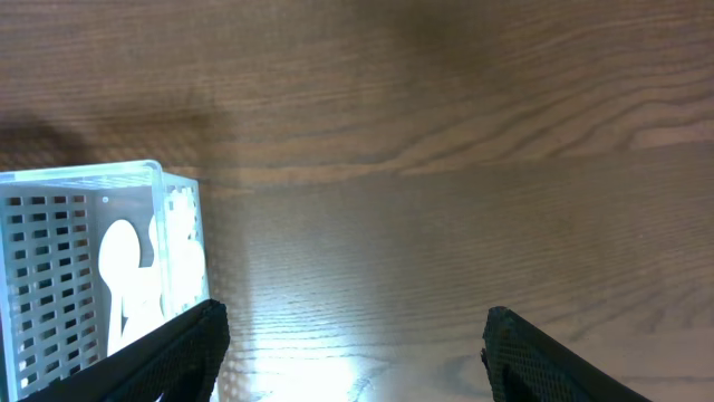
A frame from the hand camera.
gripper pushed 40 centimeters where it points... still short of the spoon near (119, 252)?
no
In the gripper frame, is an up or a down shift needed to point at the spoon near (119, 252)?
down
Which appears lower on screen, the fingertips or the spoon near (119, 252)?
the fingertips
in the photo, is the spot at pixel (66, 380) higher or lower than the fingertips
lower
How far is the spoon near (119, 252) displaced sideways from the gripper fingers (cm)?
left 22.3 centimeters
